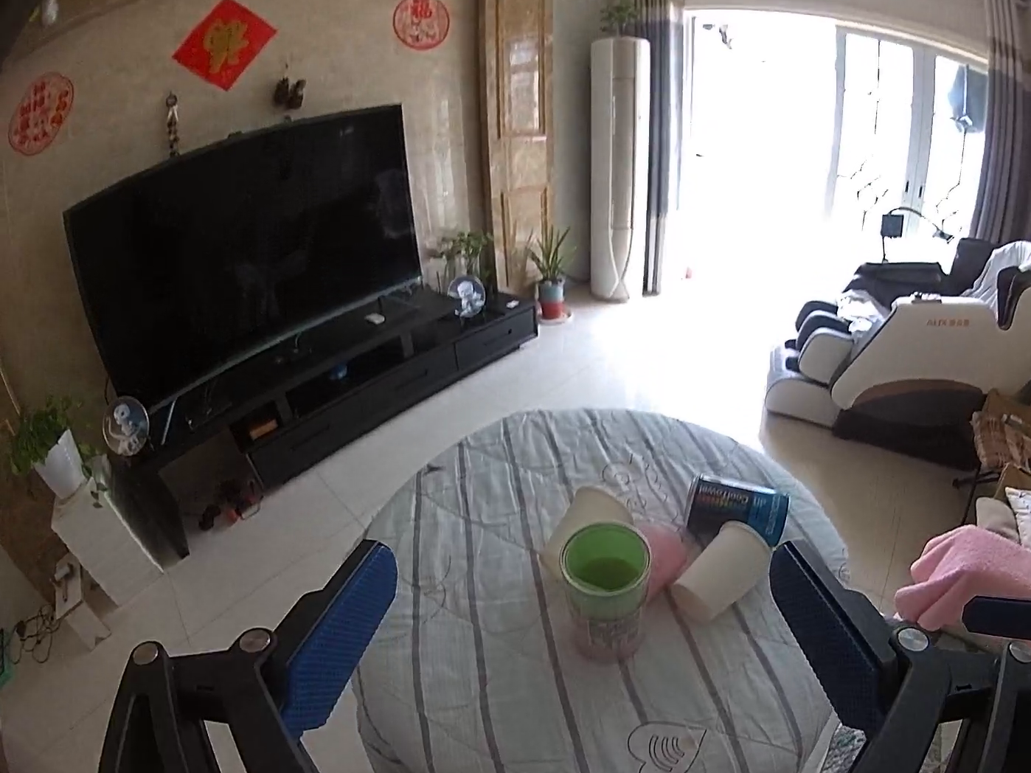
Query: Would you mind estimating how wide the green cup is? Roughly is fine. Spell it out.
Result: six centimetres
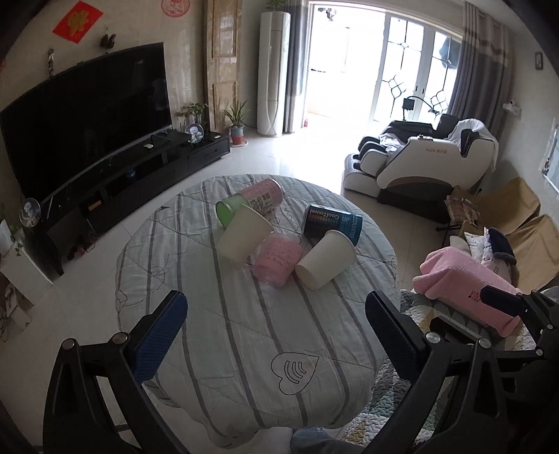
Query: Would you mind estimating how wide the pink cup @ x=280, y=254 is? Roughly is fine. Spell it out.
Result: six centimetres
